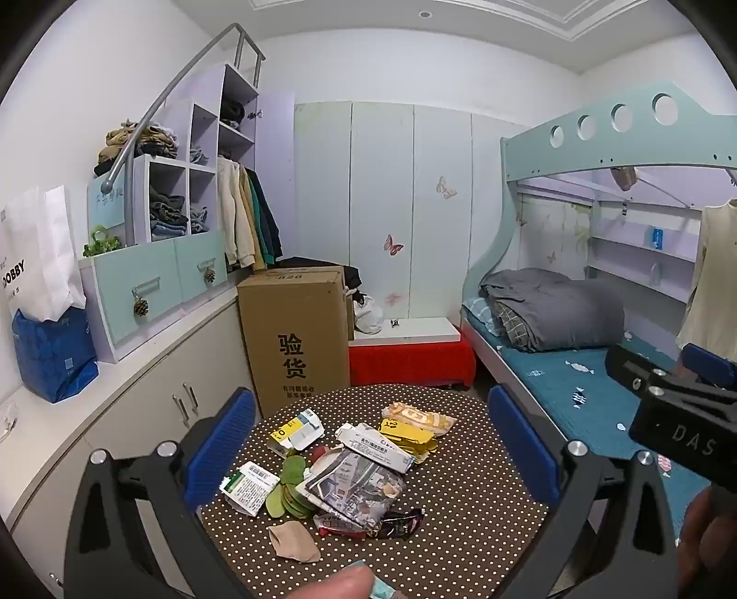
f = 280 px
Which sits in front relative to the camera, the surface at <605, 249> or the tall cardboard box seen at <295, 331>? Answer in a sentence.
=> The tall cardboard box seen at <295, 331> is the nearer one.
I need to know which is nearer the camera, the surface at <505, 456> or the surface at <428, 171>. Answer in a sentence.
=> The surface at <505, 456> is closer.
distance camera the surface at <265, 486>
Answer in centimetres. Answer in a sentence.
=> I'd estimate 32.1 cm.
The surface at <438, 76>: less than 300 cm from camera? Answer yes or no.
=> Yes
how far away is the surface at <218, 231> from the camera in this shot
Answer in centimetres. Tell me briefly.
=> Close to 109.7 cm.
